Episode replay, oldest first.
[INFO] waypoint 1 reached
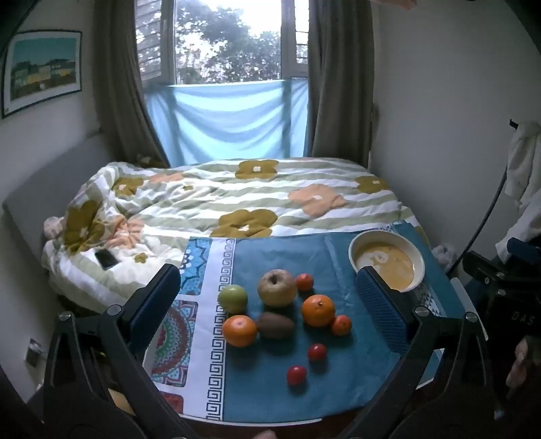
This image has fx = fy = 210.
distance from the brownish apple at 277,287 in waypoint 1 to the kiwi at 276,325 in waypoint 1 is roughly 7 centimeters
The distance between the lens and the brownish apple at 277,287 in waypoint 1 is 34 centimeters.
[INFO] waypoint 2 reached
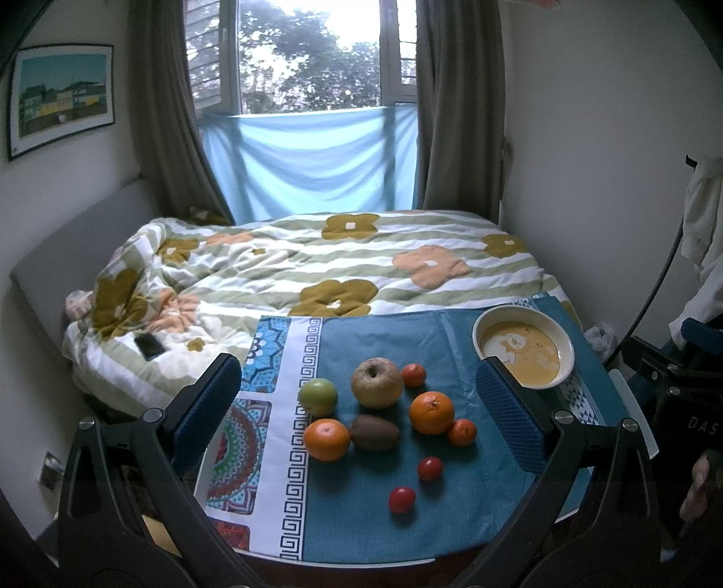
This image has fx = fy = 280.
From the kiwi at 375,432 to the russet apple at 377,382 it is 7 centimeters.
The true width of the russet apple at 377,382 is 7 centimeters.
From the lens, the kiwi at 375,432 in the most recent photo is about 30 centimeters away.
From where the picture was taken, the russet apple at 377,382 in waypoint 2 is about 34 centimeters away.
